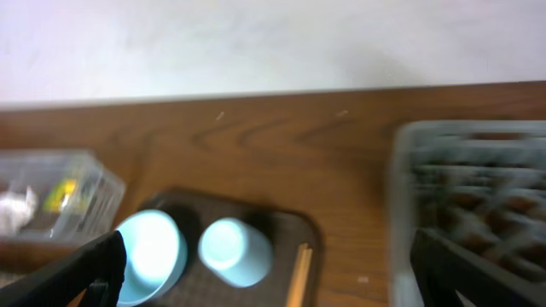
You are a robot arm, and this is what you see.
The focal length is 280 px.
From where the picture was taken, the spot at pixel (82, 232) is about 0.402 m away.
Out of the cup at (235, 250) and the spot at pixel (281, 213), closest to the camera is the cup at (235, 250).
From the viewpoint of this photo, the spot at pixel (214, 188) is 0.451 m away.
